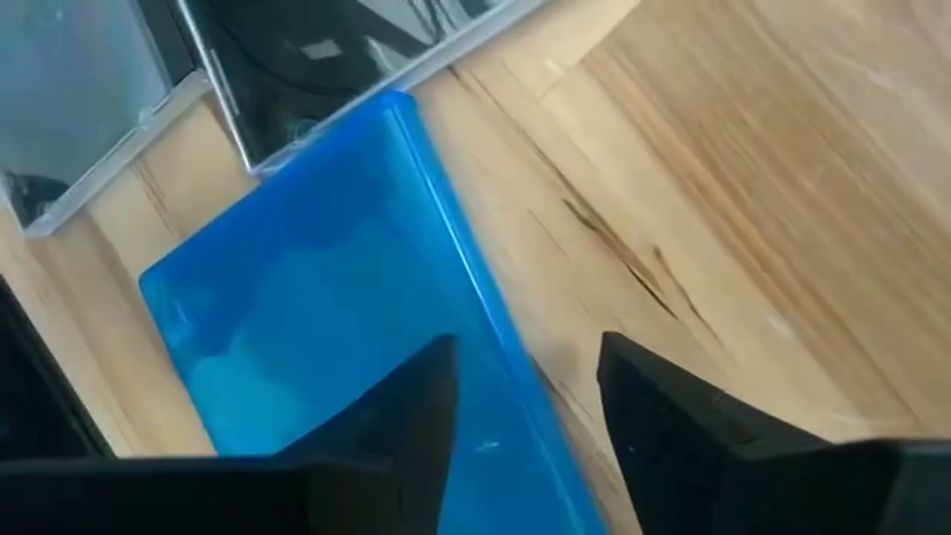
Query: Tapping the bright blue jewel case at 329,321 on its left edge sends it which way, away from the centre or toward the centre of the image?
Result: Toward the centre.
Query: Moving sideways, through which edge could the bright blue jewel case at 329,321 leave the frame after the shorter trip: left or right?
Result: Left.
